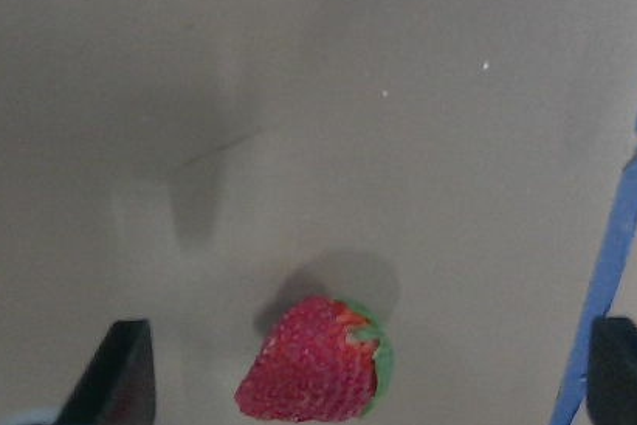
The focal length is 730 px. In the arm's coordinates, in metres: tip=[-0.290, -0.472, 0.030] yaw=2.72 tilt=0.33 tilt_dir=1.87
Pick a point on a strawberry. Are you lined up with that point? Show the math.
Strawberry: at (318, 360)
Where the gripper would land: (336, 261)
Gap right in the image ≈ -0.009 m
Gap up in the image ≈ -0.011 m
Image right, in the arm's axes = (cos(yaw), sin(yaw)) = (cos(2.72), sin(2.72)) = (-0.912, 0.409)
Image up, in the arm's axes = (-sin(yaw), cos(yaw)) = (-0.409, -0.912)
Move = gap right × image right + gap up × image up = -0.009 × (-0.912, 0.409) + (-0.011) × (-0.409, -0.912) = (0.013, 0.006) m
New position = tip + move = (-0.290, -0.472) + (0.013, 0.006) = (-0.277, -0.466) m
Length of the move = √(0.013² + 0.006²) = 0.014 m
Lined up (within 0.02 m)? 0.014 < 0.02, so yes
